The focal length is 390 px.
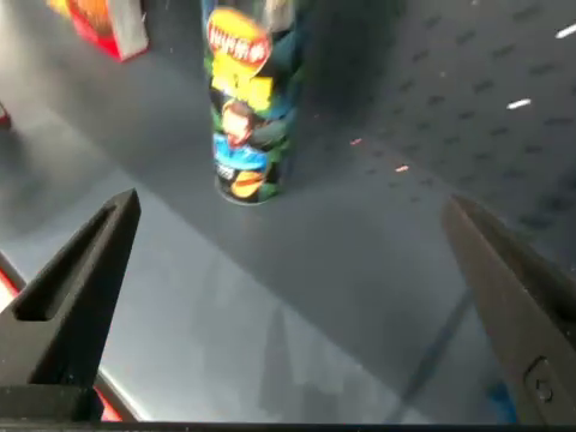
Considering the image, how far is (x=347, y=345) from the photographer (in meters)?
0.294

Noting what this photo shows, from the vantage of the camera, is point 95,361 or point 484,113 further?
point 484,113

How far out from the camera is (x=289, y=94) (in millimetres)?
271

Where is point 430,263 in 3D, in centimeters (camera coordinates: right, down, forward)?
(11.7, 3.9, 33.1)

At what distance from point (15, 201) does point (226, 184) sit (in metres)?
0.193

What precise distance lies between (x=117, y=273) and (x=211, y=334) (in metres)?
0.201

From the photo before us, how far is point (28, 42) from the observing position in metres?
0.469

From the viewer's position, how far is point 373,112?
35.8 centimetres

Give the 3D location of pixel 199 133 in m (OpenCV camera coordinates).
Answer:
(-0.092, -0.086, 0.405)

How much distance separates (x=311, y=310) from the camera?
1.006ft

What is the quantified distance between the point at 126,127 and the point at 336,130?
21.8cm

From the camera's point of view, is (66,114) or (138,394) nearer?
(138,394)

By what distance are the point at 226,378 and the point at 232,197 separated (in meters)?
0.155

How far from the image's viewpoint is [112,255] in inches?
3.86

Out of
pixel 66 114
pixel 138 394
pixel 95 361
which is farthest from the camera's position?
pixel 66 114

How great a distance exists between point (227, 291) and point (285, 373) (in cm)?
7.6

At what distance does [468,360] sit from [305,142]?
0.238 meters

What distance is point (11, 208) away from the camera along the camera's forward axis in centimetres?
33.4

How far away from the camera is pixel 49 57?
0.458m

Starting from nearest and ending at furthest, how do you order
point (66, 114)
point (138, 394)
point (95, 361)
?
point (95, 361), point (138, 394), point (66, 114)

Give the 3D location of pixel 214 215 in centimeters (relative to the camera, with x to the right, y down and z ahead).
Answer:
(-6.6, 0.0, 35.0)

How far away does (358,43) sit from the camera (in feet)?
1.059

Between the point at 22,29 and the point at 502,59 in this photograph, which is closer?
the point at 502,59
